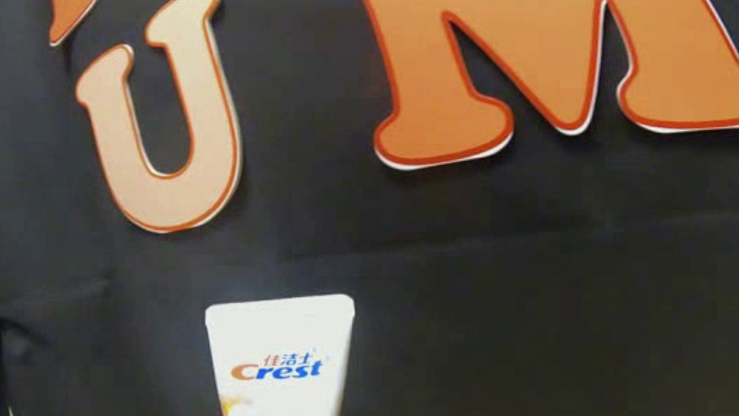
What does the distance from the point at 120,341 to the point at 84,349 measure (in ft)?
0.214

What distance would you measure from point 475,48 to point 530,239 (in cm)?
16.9

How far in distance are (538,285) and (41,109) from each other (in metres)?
0.652

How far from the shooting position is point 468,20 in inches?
12.28

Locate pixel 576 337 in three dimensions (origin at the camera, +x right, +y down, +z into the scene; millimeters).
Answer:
(178, 111, 332)

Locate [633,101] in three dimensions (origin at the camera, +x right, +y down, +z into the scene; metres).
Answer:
(0.198, -0.096, 0.282)

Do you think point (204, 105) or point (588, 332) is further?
point (204, 105)

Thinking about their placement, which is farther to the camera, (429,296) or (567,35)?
(429,296)

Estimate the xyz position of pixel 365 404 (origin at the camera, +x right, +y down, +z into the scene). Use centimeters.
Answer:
(0.3, 22.0, 40.8)

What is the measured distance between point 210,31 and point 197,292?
31.7cm

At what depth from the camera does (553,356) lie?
34.0 cm

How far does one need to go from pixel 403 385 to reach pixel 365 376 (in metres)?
0.039

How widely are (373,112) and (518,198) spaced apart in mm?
136

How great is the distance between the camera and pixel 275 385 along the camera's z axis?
0.387 ft

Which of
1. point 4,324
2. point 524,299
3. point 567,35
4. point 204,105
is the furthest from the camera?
point 4,324

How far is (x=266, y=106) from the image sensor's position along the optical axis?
1.268 ft

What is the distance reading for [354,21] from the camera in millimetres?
345

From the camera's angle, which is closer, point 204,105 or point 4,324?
point 204,105

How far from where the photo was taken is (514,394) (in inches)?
14.04

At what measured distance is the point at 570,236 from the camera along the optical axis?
1.055ft

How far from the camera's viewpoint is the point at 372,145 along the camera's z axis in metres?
0.361

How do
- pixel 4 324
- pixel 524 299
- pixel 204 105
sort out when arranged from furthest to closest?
1. pixel 4 324
2. pixel 204 105
3. pixel 524 299

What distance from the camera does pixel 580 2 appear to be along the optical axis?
0.915 ft
